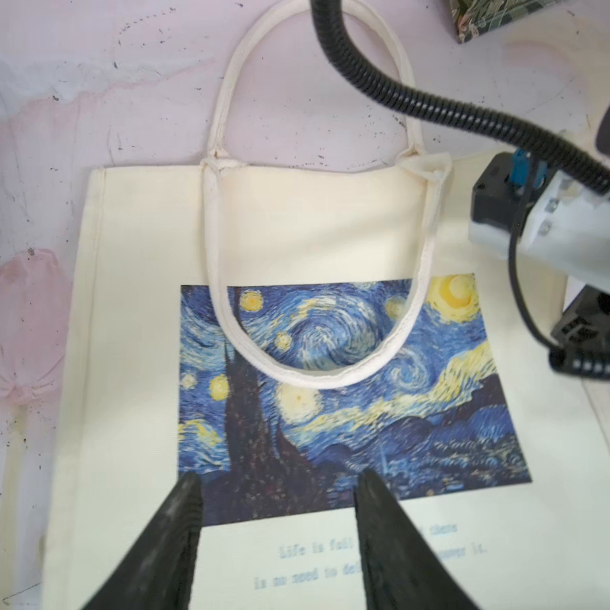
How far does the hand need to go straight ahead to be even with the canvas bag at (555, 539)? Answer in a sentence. Along the tool axis, the canvas bag at (555, 539) sits beyond the tool tip by 8.3 cm.
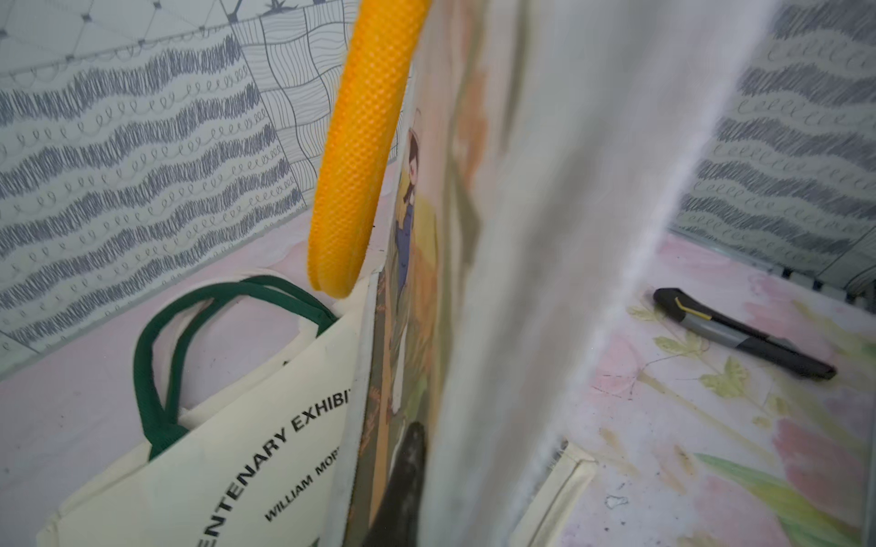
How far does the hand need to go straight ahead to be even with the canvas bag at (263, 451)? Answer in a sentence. Along the tool axis, the canvas bag at (263, 451) sits beyond the tool tip by 11.7 cm.
